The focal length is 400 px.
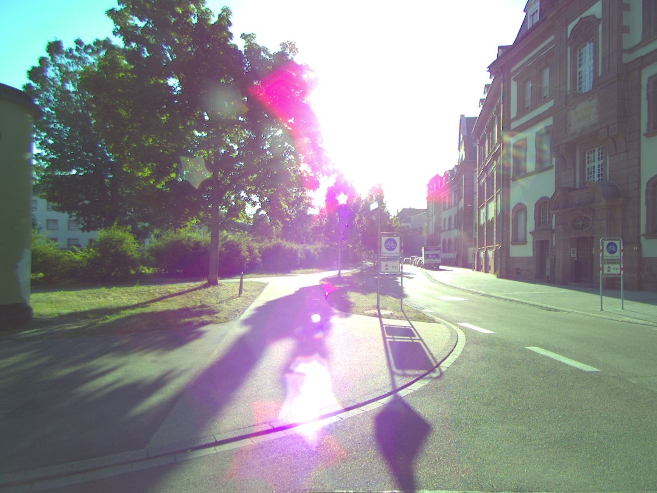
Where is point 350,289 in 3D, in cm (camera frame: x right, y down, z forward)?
(87, 160, 1559)

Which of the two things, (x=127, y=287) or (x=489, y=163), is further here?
(x=489, y=163)

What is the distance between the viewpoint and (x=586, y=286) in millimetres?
17978

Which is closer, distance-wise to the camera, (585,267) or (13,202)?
(13,202)

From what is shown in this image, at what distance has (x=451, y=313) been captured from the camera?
10.9 m

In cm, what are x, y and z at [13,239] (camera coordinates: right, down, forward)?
(-572, -12, 750)

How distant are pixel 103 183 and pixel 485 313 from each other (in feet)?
187

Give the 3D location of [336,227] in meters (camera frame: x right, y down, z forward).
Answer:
(0.53, -1.16, 25.87)

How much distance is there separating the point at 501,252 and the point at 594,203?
379 inches

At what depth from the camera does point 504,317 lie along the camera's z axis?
32.8 feet

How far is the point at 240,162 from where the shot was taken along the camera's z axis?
697 inches

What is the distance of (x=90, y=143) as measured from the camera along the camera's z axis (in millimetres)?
47834

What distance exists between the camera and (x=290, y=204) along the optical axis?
18.9 metres

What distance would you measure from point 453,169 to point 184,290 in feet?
226

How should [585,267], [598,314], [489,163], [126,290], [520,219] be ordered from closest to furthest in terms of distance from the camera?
1. [598,314]
2. [126,290]
3. [585,267]
4. [520,219]
5. [489,163]

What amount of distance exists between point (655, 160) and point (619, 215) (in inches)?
108

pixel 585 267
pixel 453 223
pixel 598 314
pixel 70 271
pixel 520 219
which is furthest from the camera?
pixel 453 223

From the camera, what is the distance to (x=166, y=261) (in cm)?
2225

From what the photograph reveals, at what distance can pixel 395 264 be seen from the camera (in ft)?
39.7

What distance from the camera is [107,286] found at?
537 inches

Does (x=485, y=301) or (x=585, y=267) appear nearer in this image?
(x=485, y=301)

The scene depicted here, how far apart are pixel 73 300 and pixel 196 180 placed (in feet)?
16.8

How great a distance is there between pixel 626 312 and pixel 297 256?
89.6ft
